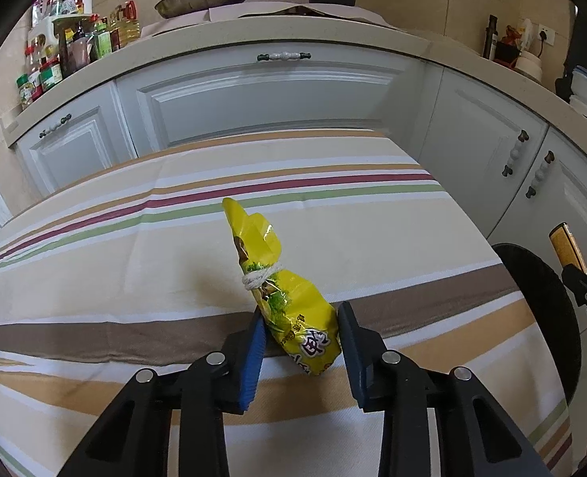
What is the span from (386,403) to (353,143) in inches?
10.98

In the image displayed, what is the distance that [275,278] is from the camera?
103 millimetres

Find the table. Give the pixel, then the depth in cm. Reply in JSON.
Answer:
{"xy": [120, 270], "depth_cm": 15.0}

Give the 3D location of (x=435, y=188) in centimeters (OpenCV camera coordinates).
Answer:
(14.5, -5.3, 21.8)

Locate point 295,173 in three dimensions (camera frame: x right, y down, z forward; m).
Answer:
(0.002, -0.063, 0.228)

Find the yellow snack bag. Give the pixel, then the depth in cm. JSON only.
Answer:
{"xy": [287, 303], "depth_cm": 10.0}

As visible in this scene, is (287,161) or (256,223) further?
(287,161)

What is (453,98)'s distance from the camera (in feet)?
1.503

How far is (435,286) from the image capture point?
0.141 m

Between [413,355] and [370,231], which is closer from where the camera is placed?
[413,355]

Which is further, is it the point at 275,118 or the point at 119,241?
the point at 275,118

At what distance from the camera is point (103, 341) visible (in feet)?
0.364

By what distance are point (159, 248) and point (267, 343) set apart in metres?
0.110

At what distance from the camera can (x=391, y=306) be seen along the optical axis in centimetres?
13.3

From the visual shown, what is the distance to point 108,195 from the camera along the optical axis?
217 millimetres

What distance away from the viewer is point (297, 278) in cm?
10.8

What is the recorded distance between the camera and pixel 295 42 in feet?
1.370

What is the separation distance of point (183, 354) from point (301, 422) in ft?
0.235

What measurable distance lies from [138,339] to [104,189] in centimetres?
21.3
